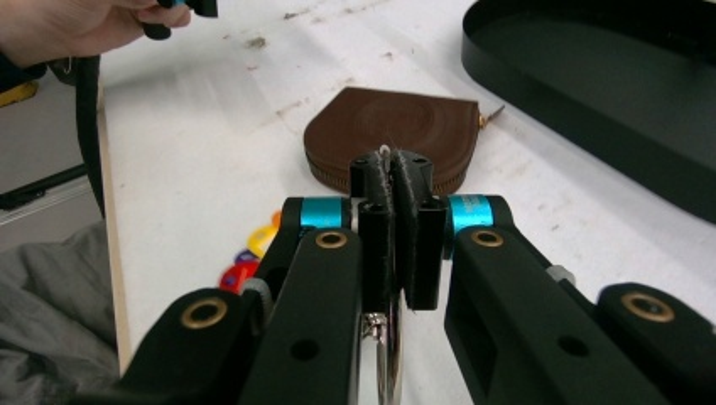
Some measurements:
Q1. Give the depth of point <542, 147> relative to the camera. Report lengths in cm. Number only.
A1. 23.7

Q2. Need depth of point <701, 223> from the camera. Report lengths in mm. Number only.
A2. 186

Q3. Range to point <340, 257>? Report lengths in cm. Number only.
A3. 6.9

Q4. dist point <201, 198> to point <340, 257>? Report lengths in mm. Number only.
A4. 215

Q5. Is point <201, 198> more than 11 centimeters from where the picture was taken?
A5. Yes.

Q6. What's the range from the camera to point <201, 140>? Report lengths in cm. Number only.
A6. 30.1

